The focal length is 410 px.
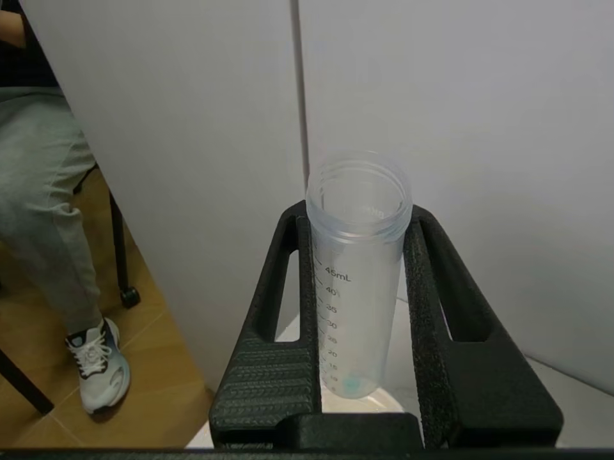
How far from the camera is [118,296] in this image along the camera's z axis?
1.361 m

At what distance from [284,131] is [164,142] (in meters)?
0.207

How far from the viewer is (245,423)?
6.7cm

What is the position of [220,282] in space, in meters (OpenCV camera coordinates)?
(-0.129, 0.079, 0.630)

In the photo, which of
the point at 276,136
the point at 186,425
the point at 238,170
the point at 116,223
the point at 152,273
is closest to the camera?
the point at 276,136

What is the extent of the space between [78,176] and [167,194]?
0.593 metres

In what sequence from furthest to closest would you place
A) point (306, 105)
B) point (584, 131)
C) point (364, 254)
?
point (306, 105), point (584, 131), point (364, 254)

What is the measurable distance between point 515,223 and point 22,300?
5.154 feet

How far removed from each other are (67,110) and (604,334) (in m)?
1.145

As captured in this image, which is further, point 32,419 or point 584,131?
point 32,419

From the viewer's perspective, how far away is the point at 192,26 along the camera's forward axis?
1.077 feet

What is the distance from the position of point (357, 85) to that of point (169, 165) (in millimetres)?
315

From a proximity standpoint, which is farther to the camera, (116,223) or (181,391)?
(116,223)

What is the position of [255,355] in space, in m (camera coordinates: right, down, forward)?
(-0.010, 0.024, 0.078)

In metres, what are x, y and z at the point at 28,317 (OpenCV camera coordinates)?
(-0.881, 0.279, 1.333)

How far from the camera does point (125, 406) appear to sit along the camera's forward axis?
108.7 cm

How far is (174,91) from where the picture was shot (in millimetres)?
404

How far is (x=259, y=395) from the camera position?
7.1 centimetres

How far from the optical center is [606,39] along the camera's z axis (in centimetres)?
17.8

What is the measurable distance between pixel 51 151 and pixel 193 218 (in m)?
0.609

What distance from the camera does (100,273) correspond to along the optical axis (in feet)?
4.732

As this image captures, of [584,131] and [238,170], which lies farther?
[238,170]

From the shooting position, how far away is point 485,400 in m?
0.066
